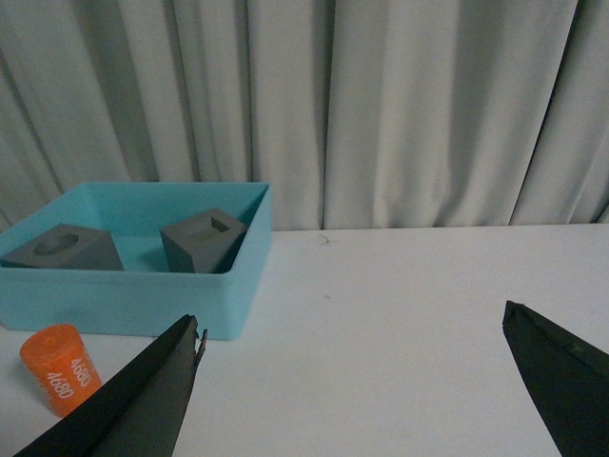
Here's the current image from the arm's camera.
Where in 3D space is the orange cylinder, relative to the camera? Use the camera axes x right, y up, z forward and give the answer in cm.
(-22.2, -10.7, 33.1)
